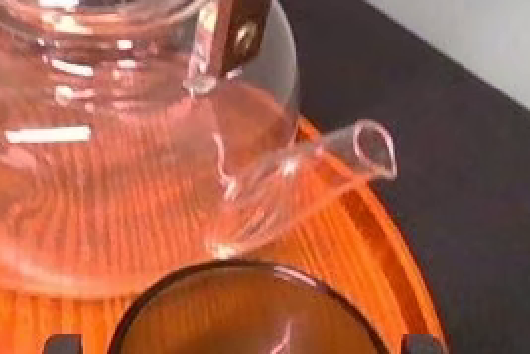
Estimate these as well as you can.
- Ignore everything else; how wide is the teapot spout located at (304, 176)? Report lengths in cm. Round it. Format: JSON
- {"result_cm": 2}
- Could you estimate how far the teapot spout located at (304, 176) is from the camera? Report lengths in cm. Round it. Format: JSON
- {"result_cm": 22}
